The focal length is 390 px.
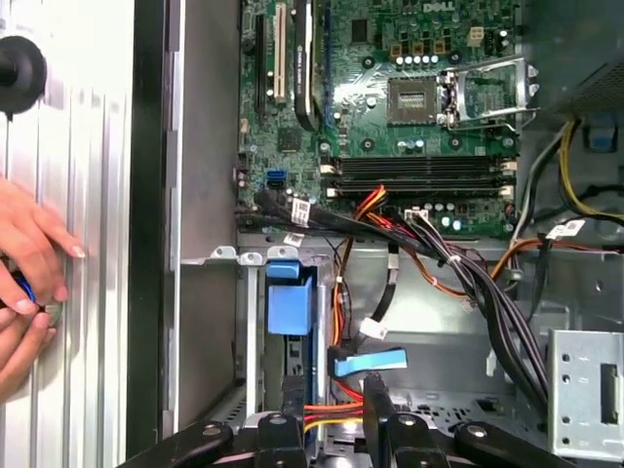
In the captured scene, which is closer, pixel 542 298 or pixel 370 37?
pixel 542 298

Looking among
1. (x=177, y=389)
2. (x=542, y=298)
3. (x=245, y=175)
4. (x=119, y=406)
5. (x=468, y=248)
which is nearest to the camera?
(x=177, y=389)

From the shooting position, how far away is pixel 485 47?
32.8cm

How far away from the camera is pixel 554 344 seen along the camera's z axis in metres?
0.186

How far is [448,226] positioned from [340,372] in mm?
203

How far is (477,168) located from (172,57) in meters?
0.246

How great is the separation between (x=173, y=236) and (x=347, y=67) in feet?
0.761

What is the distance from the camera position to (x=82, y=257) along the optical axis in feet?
1.330

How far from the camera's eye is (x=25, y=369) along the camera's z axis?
0.376m

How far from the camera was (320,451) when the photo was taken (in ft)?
0.756

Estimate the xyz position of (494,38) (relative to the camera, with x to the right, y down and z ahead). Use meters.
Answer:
(0.158, -0.171, 0.328)

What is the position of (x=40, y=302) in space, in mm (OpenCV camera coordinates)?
(-266, 64, 378)

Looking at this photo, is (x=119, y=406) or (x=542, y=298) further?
(x=119, y=406)

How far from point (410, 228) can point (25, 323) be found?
0.372 m

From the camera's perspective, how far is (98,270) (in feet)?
1.325

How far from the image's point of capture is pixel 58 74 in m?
0.412

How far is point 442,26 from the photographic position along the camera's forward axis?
0.335 meters

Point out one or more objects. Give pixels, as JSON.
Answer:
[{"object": "flat blue cable connector", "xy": [368, 364]}]
